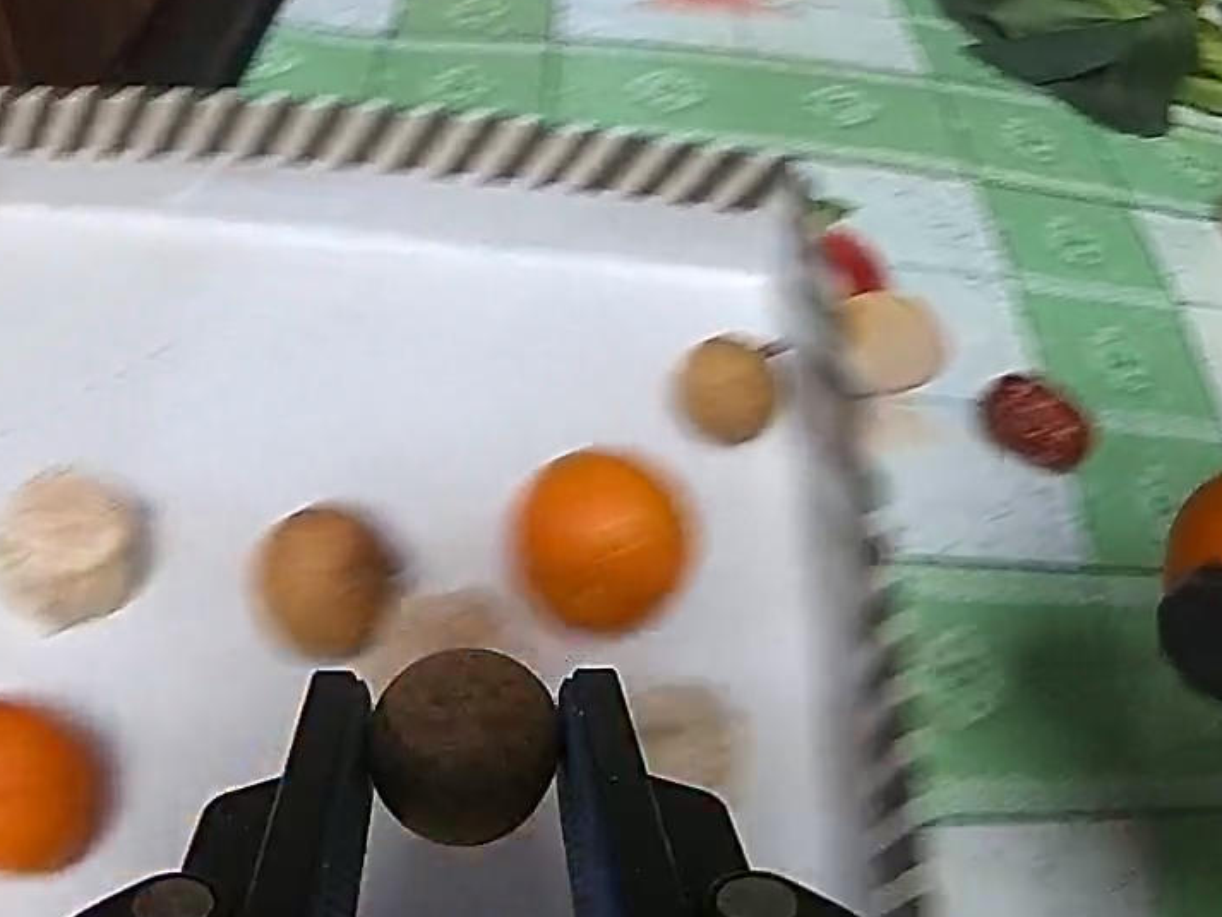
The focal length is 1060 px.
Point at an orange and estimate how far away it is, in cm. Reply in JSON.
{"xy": [600, 537], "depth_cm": 18.2}
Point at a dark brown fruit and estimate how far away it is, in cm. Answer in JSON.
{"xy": [468, 724], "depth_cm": 11.0}
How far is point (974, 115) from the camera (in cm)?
31.9
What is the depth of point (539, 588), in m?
0.19
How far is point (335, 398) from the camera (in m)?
0.23
